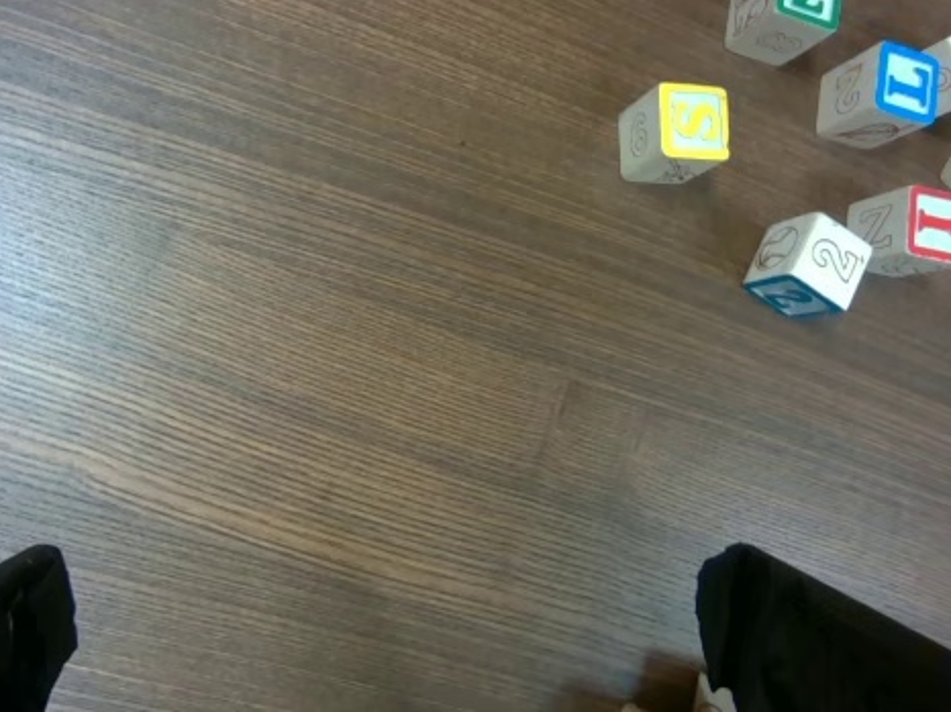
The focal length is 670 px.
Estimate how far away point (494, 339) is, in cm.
26.4
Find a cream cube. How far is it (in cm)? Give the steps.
Location: (811, 260)
Edges: (786, 316), (830, 219)
Apparent span = sqrt((830 - 786)**2 + (316 - 219)**2) = 107 px
True span ~ 4.3 cm
Distance from the camera = focal length * true span / apparent span = 670 * 4.3 / 107 = 26.9 cm
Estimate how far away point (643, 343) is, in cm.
27.6
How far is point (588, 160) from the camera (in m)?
0.279
